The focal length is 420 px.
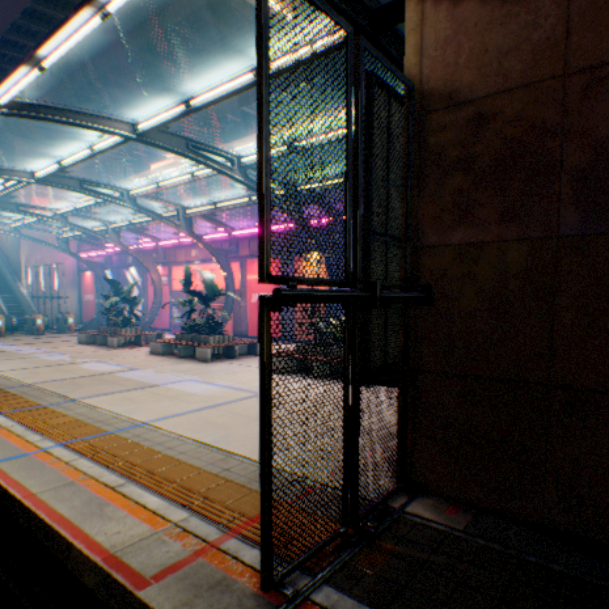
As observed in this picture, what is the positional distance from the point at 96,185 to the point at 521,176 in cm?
1771

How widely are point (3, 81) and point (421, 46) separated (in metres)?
8.08

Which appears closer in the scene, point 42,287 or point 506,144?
point 506,144

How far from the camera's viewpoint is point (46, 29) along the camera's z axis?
21.9 meters

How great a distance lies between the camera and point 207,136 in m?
34.0

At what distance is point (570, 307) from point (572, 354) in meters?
0.46

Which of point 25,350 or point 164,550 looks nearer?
point 164,550

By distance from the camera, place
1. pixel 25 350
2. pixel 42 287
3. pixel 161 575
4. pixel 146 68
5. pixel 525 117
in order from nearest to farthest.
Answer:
1. pixel 161 575
2. pixel 525 117
3. pixel 25 350
4. pixel 146 68
5. pixel 42 287

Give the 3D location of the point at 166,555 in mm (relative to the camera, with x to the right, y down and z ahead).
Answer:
(-1297, 2392, 3837)

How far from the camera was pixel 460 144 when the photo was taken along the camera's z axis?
4.75m

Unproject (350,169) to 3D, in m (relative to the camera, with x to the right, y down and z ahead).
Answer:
(0.44, -1.24, 4.03)

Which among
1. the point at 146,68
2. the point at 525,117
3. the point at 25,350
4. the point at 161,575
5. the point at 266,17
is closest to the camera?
the point at 266,17

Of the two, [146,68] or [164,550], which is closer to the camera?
[164,550]

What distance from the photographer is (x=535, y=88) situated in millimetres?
4274

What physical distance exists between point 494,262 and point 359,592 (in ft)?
11.4

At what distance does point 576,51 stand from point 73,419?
31.4 ft

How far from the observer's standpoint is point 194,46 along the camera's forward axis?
23405 millimetres

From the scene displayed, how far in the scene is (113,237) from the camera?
25.8m

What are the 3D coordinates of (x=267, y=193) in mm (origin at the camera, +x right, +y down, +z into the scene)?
(-265, -808, 3189)

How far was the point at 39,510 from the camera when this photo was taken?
4749 millimetres

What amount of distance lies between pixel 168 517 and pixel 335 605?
2229 millimetres

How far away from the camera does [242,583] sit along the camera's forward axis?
343 centimetres

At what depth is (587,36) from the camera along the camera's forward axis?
400 cm
